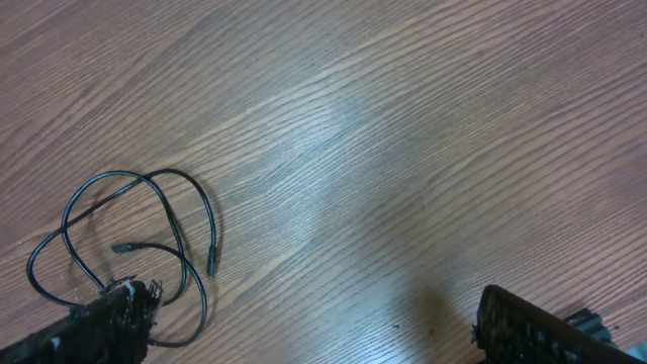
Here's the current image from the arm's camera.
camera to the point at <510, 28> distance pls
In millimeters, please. It's 355 millimeters away.
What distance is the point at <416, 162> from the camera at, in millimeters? Close to 360 millimeters.
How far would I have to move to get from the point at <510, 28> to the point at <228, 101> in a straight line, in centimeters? roughly 32.1 centimeters
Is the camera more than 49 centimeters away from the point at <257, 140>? nope
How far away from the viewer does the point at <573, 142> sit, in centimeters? I'd estimate 35.1 centimeters.
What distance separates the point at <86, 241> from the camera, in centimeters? It's roughly 38.3 centimeters from the lens.
